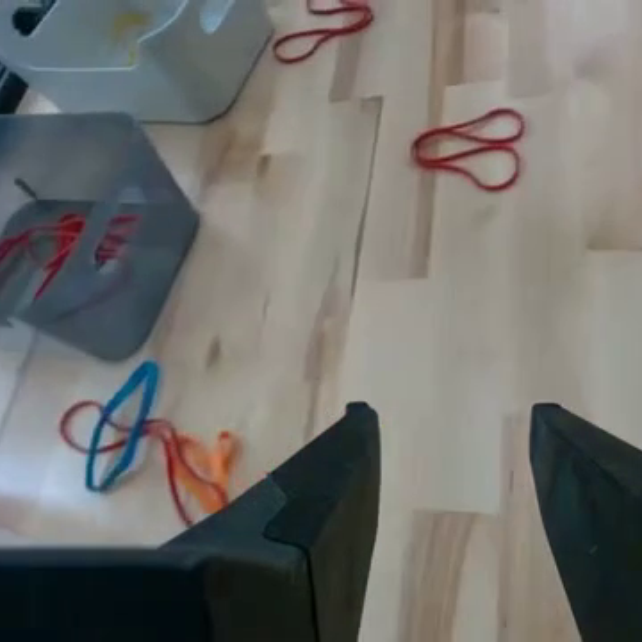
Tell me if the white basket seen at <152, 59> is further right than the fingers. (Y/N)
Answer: N.
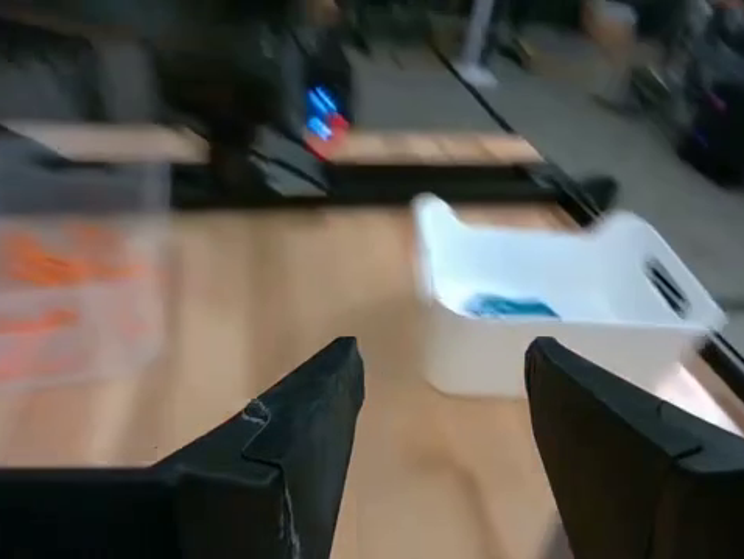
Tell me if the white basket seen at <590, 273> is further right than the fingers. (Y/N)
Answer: Y.
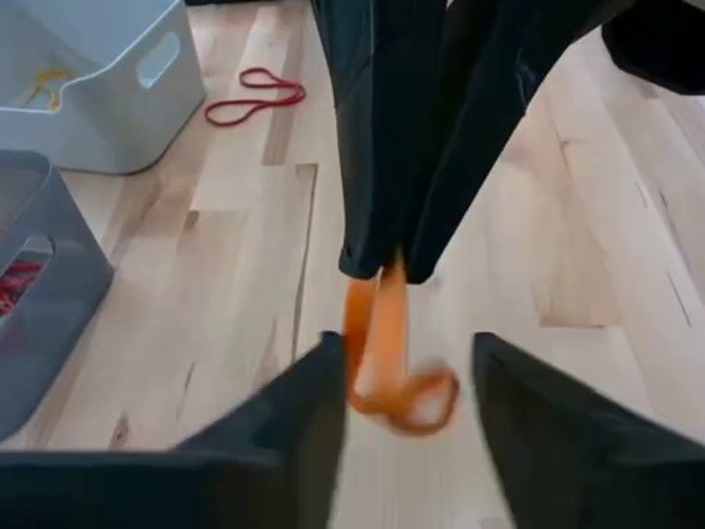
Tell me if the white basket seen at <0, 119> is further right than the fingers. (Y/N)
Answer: N.
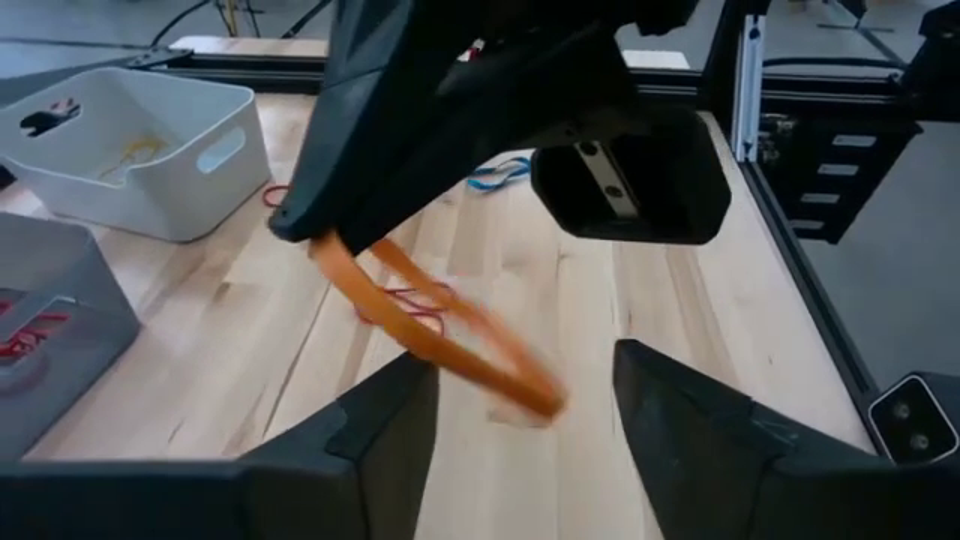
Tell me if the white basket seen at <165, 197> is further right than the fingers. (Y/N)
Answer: N.
